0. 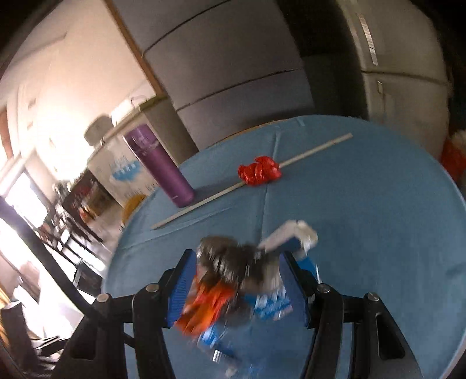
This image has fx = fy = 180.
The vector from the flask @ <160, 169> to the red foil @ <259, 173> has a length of 9.5 inches.
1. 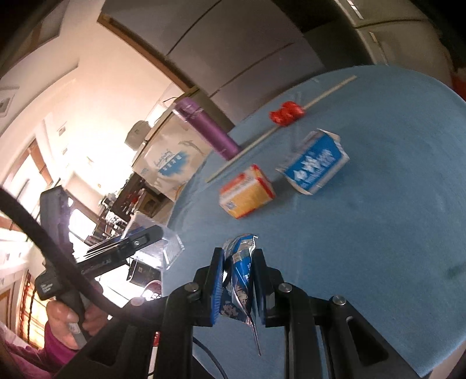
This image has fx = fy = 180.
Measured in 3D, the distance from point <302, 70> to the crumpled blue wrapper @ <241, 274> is 32.2 inches.
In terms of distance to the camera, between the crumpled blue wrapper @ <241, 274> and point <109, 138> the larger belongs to point <109, 138>.
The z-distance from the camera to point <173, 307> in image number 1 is 2.4 inches.
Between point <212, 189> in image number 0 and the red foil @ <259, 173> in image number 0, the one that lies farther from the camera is point <212, 189> in image number 0.
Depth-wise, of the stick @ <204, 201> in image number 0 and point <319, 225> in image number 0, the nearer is point <319, 225> in image number 0.
